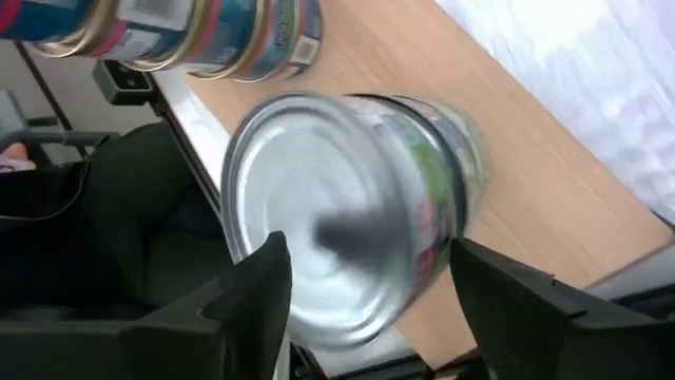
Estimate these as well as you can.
Is the spot at pixel column 328, row 243 in excess of 5 centimeters from the lens?
=> Yes
Please verify whether the lens is less than 70 centimeters from the spot at pixel column 229, row 116.
=> Yes
If I'm looking through this camera, how far away is the spot at pixel column 209, row 138, in cm?
=> 37.5 centimeters
is the spot at pixel column 284, row 281 more distant from the lens than the spot at pixel column 228, row 335
=> Yes
Would you say the spot at pixel column 516, row 143 is behind the spot at pixel column 257, row 283, depth-wise, from the camera's view?
=> Yes
